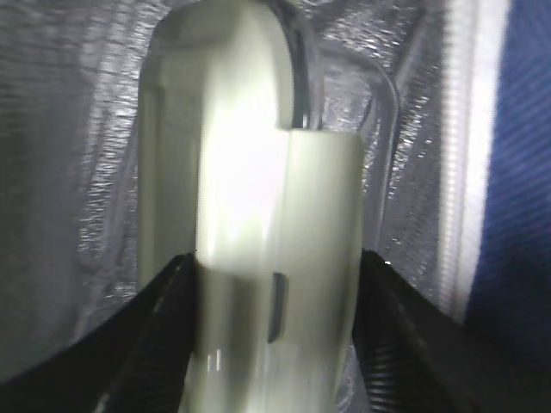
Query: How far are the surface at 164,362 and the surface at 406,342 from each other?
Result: I'd say 48 mm.
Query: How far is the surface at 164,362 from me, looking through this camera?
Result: Somewhere near 87 mm.
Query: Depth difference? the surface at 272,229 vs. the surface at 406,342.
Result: Approximately 23 mm.
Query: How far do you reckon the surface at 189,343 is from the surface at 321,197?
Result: The distance is about 50 mm.
